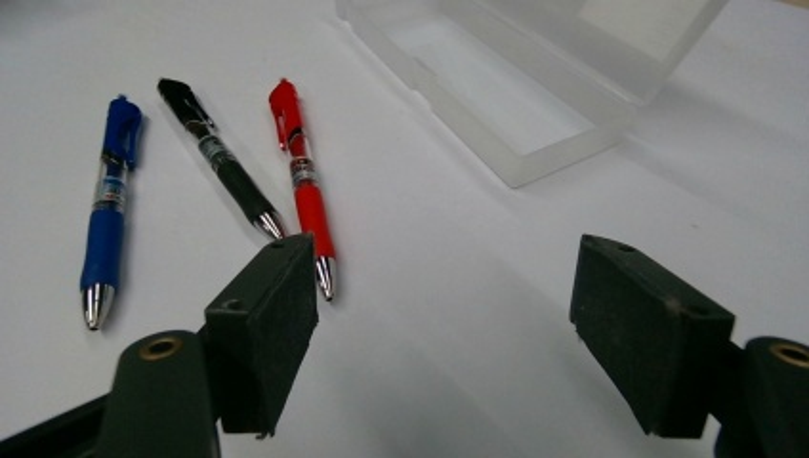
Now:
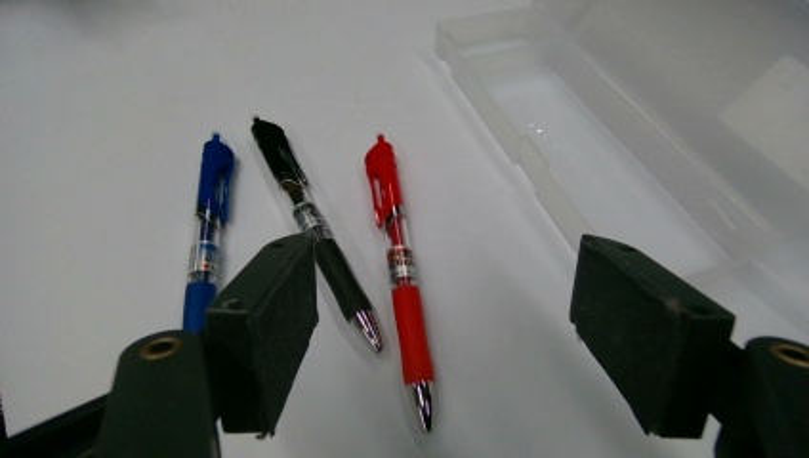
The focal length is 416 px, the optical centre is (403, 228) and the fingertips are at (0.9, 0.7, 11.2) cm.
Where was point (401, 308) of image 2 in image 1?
[303, 203]
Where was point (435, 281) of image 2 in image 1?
[339, 188]
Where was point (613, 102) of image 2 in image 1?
[499, 30]
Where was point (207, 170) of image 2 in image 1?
[112, 122]
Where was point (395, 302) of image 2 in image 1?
[297, 200]
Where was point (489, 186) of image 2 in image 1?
[389, 108]
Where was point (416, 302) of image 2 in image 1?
[318, 199]
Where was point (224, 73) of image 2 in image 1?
[131, 50]
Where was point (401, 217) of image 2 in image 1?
[303, 137]
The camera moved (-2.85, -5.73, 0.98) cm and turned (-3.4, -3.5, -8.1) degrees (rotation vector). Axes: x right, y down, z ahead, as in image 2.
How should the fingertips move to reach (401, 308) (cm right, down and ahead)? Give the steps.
Match in image 1: (303, 203)
Lens distortion: small
With the camera's turn undone = (303, 203) rotated by (3.4, 3.5, 8.1) degrees = (335, 167)
Parallax in y = 167 − 308 = -141 px
Pixels from centre = 167 − 228 = -61 px
Depth = (focal length × move down − pixels from centre × move ahead) ÷ parallax = (416 × (-5.73) − (-61) × 0.98) ÷ (-141) = (-2383.68 − (-59.78)) ÷ (-141) = -2323.9 ÷ (-141) = 16.5 cm
Right of the camera = (x − centre x) × depth ÷ focal length = (401 − 403) × 16.5 ÷ 416 = -0.1 cm
Down from the camera = (y − centre y) × depth ÷ focal length = (308 − 228) × 16.5 ÷ 416 = 3.2 cm
Offset = (right, down, depth) − fingertips = (-0.1, 3.2, 16.5) − (0.9, 0.7, 11.2) = (-1.0, 2.5, 5.3) cm
Would the fingertips close on that exact spot? no
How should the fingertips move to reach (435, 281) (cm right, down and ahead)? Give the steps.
Match in image 1: (339, 188)
Lens distortion: small
With the camera's turn undone = (339, 188) rotated by (3.4, 3.5, 8.1) degrees = (372, 156)
Parallax in y = 156 − 281 = -125 px
Pixels from centre = 156 − 228 = -72 px
Depth = (focal length × move down − pixels from centre × move ahead) ÷ parallax = (416 × (-5.73) − (-72) × 0.98) ÷ (-125) = (-2383.68 − (-70.56)) ÷ (-125) = -2313.12 ÷ (-125) = 18.5 cm
Right of the camera = (x − centre x) × depth ÷ focal length = (435 − 403) × 18.5 ÷ 416 = 1.4 cm
Down from the camera = (y − centre y) × depth ÷ focal length = (281 − 228) × 18.5 ÷ 416 = 2.4 cm
Offset = (right, down, depth) − fingertips = (1.4, 2.4, 18.5) − (0.9, 0.7, 11.2) = (0.5, 1.7, 7.3) cm
Would the fingertips close on that exact spot? no
